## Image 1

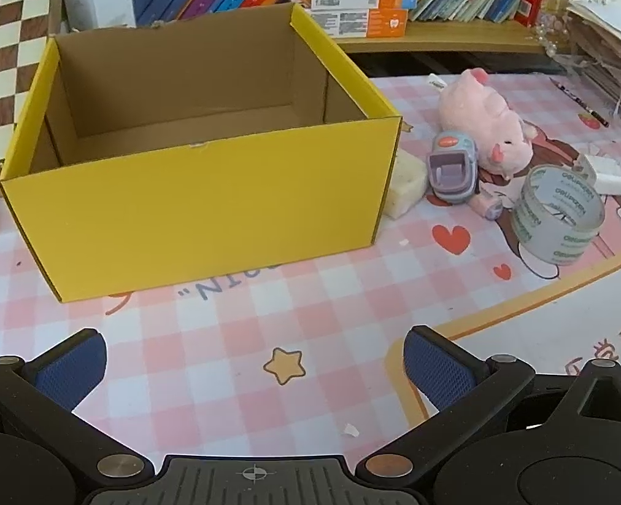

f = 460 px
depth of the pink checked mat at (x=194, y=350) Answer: Approximately 286 mm.
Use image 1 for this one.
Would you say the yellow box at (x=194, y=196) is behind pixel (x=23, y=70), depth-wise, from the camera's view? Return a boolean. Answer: False
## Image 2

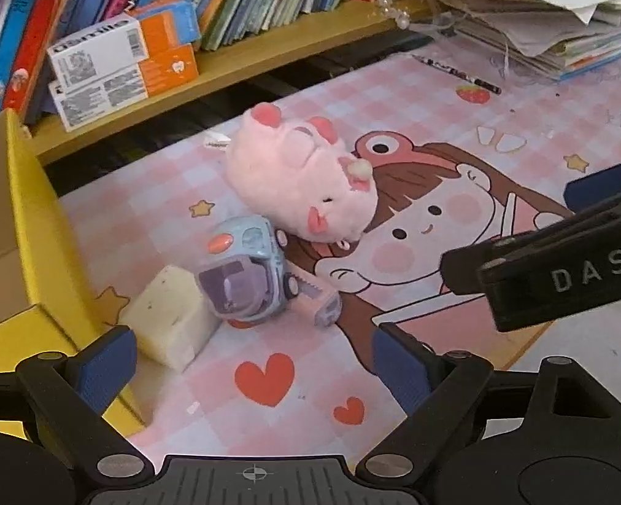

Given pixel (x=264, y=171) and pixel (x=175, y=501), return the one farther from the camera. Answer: Pixel (x=264, y=171) is the more distant one.
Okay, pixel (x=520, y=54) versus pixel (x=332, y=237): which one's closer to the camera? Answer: Pixel (x=332, y=237), I think.
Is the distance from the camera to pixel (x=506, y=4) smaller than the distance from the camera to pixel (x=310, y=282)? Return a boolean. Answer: False
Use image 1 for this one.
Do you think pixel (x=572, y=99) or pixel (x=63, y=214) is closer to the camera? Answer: The closer one is pixel (x=63, y=214).
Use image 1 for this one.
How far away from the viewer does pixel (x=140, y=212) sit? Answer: It's roughly 256 mm from the lens.
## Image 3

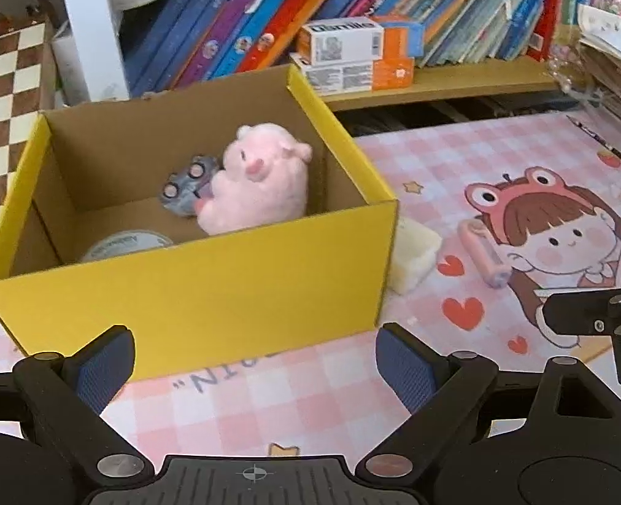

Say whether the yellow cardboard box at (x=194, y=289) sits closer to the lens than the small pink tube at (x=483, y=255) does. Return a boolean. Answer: True
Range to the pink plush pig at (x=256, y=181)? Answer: It's about 316 mm away.
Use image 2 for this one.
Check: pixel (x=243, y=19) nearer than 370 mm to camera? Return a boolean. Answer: False
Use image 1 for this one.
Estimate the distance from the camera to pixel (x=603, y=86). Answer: Depth: 611 mm.
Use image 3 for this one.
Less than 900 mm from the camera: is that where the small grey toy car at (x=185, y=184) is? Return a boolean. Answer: True
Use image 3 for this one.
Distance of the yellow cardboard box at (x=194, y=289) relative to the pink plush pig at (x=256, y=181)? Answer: My estimate is 102 mm.
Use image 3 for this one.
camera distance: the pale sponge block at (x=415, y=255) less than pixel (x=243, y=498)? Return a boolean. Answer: False
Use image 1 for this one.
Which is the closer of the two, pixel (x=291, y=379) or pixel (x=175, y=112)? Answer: Closer: pixel (x=291, y=379)
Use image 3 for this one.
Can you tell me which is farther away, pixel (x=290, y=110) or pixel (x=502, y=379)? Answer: Pixel (x=290, y=110), by depth.
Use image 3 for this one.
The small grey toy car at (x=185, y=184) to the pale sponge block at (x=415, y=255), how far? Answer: It's about 203 mm.
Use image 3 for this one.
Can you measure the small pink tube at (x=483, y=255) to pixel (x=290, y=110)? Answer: Roughly 220 mm.
